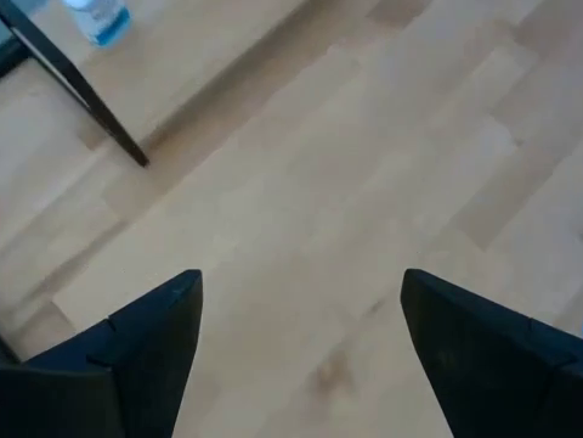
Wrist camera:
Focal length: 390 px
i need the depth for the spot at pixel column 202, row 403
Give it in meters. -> 0.374 meters.
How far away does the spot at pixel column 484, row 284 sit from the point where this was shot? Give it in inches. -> 16.5 inches.
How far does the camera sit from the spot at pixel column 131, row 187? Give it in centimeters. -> 41.8 centimeters.
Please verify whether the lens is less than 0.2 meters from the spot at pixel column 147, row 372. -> Yes.
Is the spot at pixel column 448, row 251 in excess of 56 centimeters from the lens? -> No.
